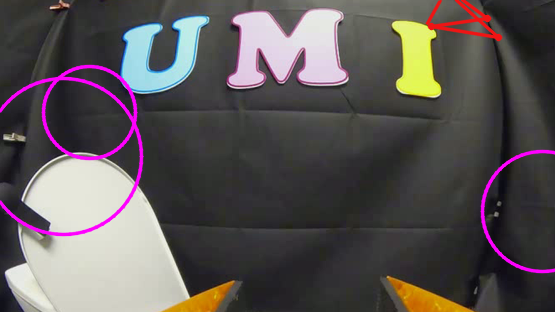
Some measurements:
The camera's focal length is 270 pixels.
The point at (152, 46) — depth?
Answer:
81.4 cm
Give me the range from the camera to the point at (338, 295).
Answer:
73.9 cm
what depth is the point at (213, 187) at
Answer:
77.4 cm
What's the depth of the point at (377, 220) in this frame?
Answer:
75.0 cm
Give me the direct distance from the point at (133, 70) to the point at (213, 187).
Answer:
53.7 cm
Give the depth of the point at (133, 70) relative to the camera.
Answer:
80.9 cm
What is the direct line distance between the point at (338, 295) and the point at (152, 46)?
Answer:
112.2 cm
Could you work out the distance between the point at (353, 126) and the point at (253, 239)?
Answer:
47.2 cm
